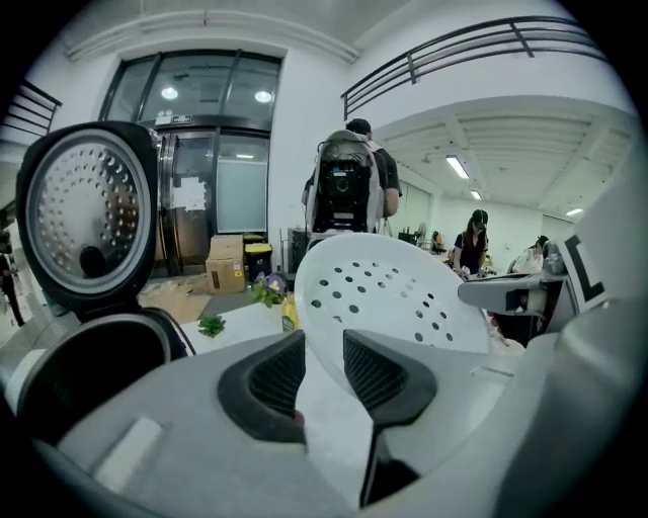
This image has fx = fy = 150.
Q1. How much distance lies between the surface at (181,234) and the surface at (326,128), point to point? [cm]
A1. approx. 314.4 cm

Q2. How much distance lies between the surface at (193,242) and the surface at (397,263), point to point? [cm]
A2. approx. 298.5 cm

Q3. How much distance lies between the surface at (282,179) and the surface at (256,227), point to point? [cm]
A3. approx. 96.5 cm

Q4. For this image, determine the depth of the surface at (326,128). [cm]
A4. approx. 233.5 cm

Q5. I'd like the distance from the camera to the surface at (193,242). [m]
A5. approx. 2.128 m

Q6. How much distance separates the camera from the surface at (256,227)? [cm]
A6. approx. 262.3 cm

